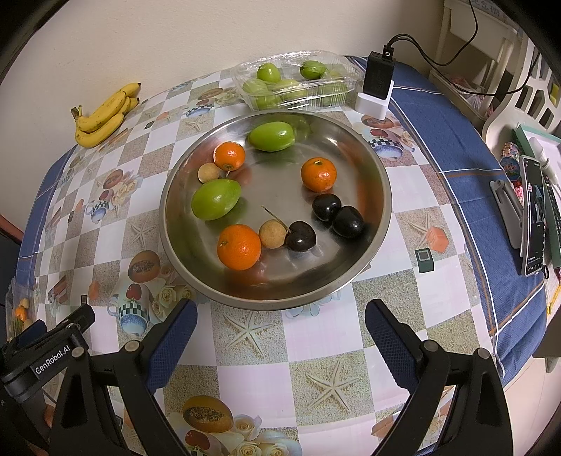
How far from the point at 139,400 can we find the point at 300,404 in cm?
15.6

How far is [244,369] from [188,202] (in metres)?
0.187

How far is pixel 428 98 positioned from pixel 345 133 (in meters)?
0.292

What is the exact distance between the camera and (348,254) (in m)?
0.190

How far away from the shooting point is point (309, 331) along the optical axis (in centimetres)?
17.5

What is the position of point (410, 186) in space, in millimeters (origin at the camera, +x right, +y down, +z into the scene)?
(156, -66, 217)

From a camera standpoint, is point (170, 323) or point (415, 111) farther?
point (415, 111)

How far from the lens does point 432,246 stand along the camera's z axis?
0.615ft

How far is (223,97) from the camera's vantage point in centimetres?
32.1

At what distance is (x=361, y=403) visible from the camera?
0.141 metres

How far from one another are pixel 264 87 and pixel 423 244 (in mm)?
306

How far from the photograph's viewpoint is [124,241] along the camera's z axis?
234mm

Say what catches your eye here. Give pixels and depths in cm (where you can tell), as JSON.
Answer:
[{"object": "white block", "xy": [371, 106], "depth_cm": 25.3}, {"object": "phone", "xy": [533, 214]}, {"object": "steel bowl", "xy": [380, 196], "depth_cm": 18.4}]

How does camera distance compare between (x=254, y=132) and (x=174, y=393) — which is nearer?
(x=174, y=393)

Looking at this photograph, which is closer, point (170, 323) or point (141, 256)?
point (170, 323)

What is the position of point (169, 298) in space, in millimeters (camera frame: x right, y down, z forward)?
(-115, 60, 198)

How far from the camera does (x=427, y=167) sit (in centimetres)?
22.3

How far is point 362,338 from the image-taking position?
0.547ft
